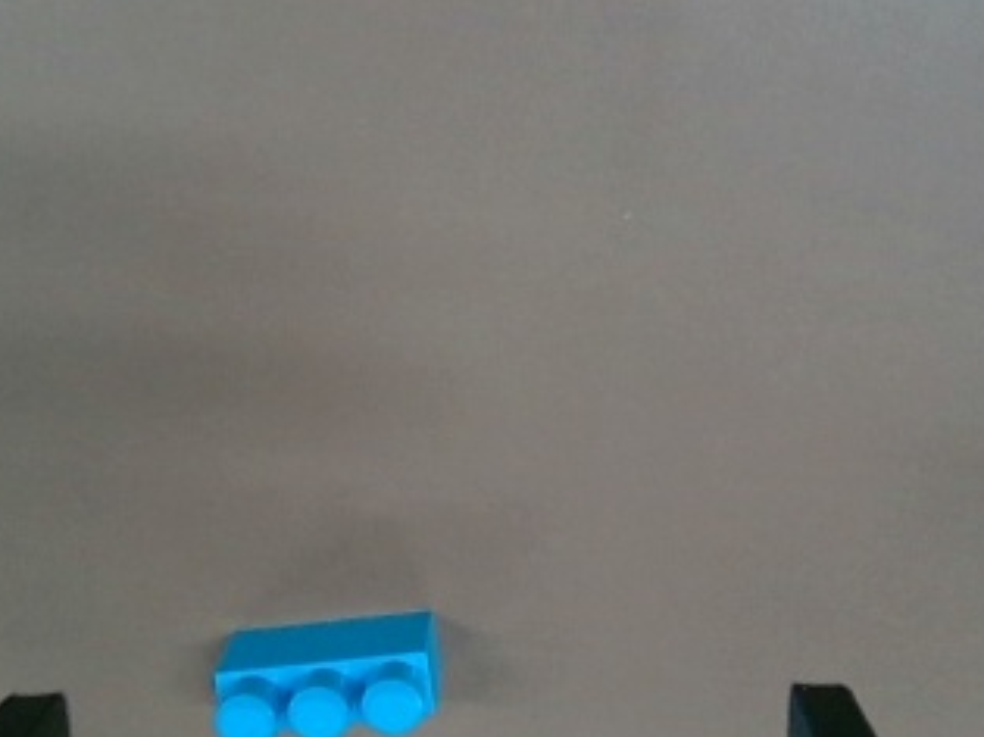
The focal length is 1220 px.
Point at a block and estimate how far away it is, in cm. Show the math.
Location: (292, 679)
Edge pixels: (216, 691), (437, 671)
Apparent size = √((437 - 216)² + (691 - 671)²) = 222 px
Real size ≈ 9.6 cm
Distance = focal length · real size / apparent size = 1220 · 9.6 / 222 = 52.8 cm
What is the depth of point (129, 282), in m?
0.529
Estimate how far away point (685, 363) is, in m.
0.539
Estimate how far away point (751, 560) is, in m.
0.559
